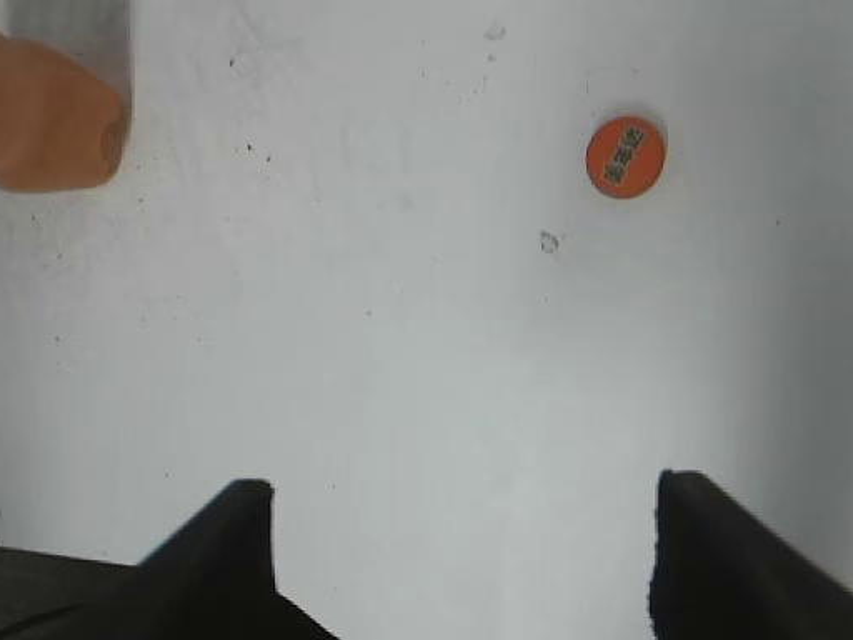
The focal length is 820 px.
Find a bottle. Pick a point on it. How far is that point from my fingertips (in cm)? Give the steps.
Where the fingertips would meet: at (465, 541), depth ≈ 12.1 cm
Bottle: at (27, 120), depth ≈ 30.5 cm
Ahead = object depth − fingertip depth = 30.5 − 12.1 = 18.4 cm
Right of the fingertips ≈ -16.4 cm
Down from the fingertips ≈ -11.7 cm
Distance = √(ahead² + right² + down²) = √(18.4² + (-16.4)² + (-11.7)²) = 27.3 cm
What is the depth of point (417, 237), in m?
0.332
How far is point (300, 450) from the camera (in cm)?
35.5
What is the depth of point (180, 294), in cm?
35.7
